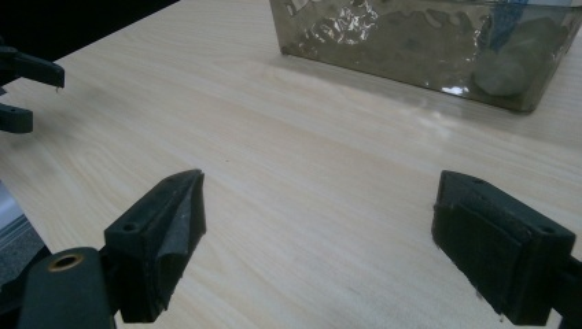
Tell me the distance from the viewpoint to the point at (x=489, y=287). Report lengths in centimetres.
It's 7.4 centimetres away.
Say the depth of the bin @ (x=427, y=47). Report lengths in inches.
It's 9.2 inches away.
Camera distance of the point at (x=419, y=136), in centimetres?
It's about 22.7 centimetres away.
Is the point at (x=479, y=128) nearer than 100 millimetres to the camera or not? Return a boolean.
false
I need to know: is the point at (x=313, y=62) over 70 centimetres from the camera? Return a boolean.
false
